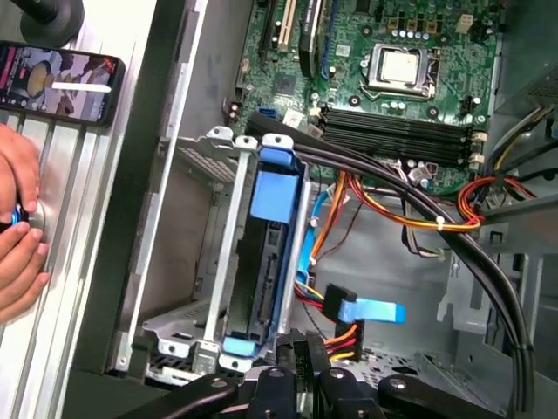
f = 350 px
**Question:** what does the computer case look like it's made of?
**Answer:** sheet metal

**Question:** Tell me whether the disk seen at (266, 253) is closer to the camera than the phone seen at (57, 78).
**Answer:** yes

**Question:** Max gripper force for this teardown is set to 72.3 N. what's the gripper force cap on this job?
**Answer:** 72.3 N

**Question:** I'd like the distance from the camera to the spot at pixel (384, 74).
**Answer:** ~0.333 m

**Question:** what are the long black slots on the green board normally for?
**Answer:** holding RAM modules

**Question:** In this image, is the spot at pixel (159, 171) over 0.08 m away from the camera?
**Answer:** yes

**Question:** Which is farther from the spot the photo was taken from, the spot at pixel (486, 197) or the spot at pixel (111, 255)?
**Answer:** the spot at pixel (486, 197)

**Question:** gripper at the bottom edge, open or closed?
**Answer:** looks closed

